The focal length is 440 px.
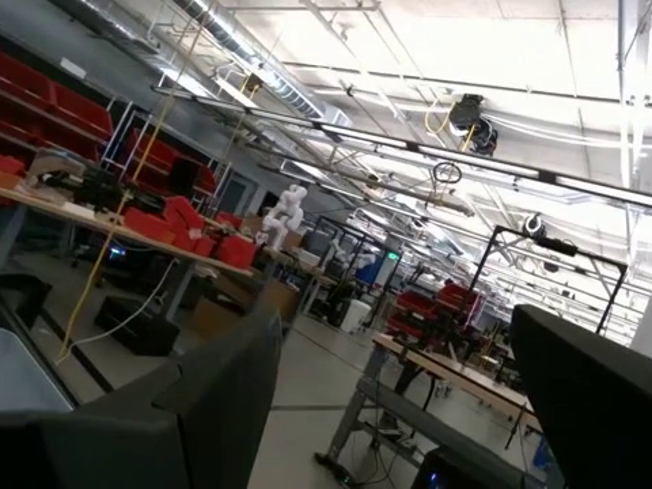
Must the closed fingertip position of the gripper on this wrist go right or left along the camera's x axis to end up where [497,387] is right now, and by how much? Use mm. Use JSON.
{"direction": "right", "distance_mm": 933}

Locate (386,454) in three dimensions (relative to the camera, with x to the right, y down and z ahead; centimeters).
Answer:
(39.4, 135.9, 280.6)

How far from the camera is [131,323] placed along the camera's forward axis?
2.80 metres

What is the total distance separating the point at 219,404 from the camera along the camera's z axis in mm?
69

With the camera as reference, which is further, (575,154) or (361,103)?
(361,103)

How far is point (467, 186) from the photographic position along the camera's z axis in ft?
13.90

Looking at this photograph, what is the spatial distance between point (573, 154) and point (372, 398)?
2.69 m

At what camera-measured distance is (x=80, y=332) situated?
2.67m

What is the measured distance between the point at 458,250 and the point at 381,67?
196.8 centimetres

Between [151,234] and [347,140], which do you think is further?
[347,140]

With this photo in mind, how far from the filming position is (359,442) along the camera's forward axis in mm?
2809

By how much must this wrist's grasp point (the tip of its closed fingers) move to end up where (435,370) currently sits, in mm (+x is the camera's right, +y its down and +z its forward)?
(574, 658, 2220)

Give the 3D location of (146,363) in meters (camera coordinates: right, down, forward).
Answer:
(-1.057, 0.702, 2.645)

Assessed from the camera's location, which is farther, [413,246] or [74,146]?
[413,246]

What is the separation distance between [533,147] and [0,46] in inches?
168.59

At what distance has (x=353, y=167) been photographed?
477.8 centimetres

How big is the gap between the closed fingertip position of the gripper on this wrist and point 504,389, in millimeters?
2654

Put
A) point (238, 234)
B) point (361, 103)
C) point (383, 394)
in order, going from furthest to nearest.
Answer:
1. point (361, 103)
2. point (238, 234)
3. point (383, 394)

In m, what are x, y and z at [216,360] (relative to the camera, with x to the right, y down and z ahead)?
(-0.018, 0.019, 0.074)

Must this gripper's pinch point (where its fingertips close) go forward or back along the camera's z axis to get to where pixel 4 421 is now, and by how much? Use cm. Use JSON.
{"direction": "back", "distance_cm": 7.2}

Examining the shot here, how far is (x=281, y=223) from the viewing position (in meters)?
3.44

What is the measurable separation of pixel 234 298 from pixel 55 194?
1.45 m

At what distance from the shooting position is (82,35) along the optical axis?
12.920 feet

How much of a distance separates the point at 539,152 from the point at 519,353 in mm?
4219

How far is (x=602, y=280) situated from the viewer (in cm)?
278.2

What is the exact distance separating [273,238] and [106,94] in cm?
193.9

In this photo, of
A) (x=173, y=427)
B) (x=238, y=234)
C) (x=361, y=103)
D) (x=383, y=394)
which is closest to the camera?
(x=173, y=427)
